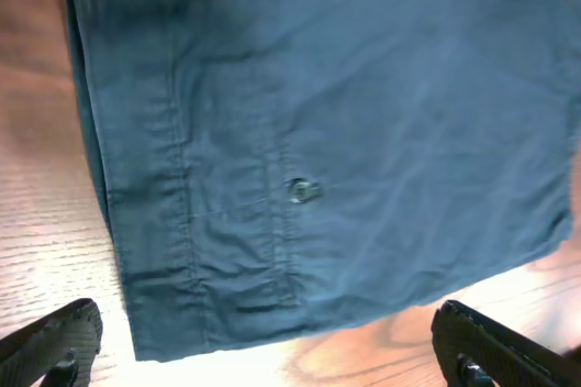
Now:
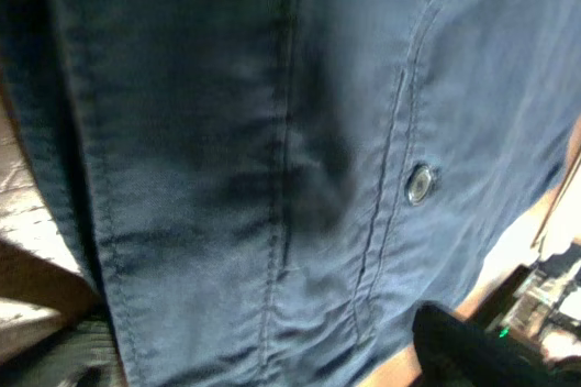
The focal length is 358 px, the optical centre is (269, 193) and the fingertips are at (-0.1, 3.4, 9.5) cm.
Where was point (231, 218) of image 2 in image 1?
[160, 186]
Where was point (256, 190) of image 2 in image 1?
[171, 175]
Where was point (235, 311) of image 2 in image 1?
[168, 236]
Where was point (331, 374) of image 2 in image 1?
[251, 314]
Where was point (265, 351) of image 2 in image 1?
[193, 272]
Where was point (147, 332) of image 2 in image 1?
[126, 237]
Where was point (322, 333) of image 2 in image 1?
[239, 280]
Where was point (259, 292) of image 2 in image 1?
[179, 228]
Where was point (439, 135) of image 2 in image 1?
[308, 162]
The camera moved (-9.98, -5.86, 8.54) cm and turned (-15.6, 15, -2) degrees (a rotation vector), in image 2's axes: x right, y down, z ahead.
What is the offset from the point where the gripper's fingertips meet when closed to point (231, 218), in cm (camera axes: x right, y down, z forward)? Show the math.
Match in image 1: (160, 186)
Lens distortion: small
Without the rotation = (160, 186) rotated by (15.6, -15, 2) degrees = (39, 71)
Parallax in x = 39 − 231 = -192 px
Pixels from centre = 39 − 269 = -230 px
Depth = (focal length × move right − pixels from centre × move ahead) / parallax = (358 × (-9.98) − (-230) × 8.54) / (-192) = (-3572.84 − (-1964.2)) / (-192) = -1608.64 / (-192) = 8.4 cm
Right of the camera = (x − centre x) × depth / focal length = (231 − 269) × 8.4 / 358 = -0.9 cm
Down from the camera = (y − centre y) × depth / focal length = (218 − 193) × 8.4 / 358 = 0.6 cm
From the fingertips = (right, down, depth) − fingertips = (-0.9, 0.6, 8.4) − (-0.1, 3.4, 9.5) = (-0.8, -2.8, -1.1) cm
Would the fingertips close on that exact spot? no
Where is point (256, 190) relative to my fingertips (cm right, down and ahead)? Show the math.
Match in image 1: (171, 175)
Lens distortion: small
Without the rotation = (171, 175) rotated by (15.6, -15, 2) degrees = (52, 58)
Parallax in x = 52 − 256 = -204 px
Pixels from centre = 52 − 269 = -217 px
Depth = (focal length × move right − pixels from centre × move ahead) / parallax = (358 × (-9.98) − (-217) × 8.54) / (-204) = (-3572.84 − (-1853.18)) / (-204) = -1719.66 / (-204) = 8.4 cm
Right of the camera = (x − centre x) × depth / focal length = (256 − 269) × 8.4 / 358 = -0.3 cm
Down from the camera = (y − centre y) × depth / focal length = (190 − 193) × 8.4 / 358 = -0.1 cm
From the fingertips = (right, down, depth) − fingertips = (-0.3, -0.1, 8.4) − (-0.1, 3.4, 9.5) = (-0.2, -3.5, -1.1) cm
Would the fingertips close on that exact spot? no
